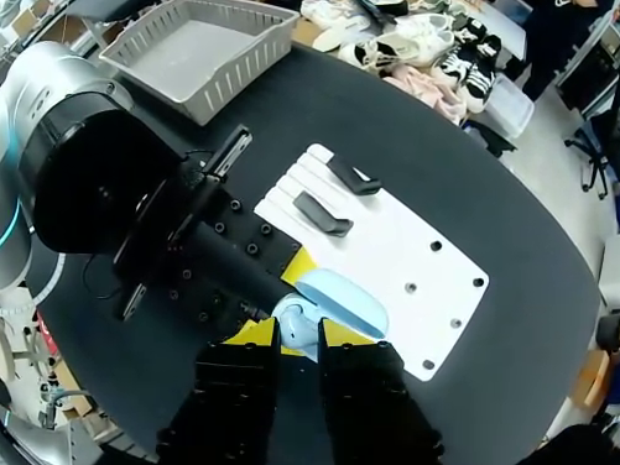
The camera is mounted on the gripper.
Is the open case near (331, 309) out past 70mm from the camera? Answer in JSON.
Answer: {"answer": true}
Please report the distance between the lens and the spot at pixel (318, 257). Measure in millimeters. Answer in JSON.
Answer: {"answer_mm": 292}
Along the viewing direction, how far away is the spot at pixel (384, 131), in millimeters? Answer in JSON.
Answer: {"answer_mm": 340}
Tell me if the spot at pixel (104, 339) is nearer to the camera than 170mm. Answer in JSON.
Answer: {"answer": false}
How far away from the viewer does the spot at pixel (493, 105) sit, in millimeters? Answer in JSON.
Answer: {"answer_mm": 961}
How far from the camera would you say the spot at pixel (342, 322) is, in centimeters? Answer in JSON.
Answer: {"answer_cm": 10.2}
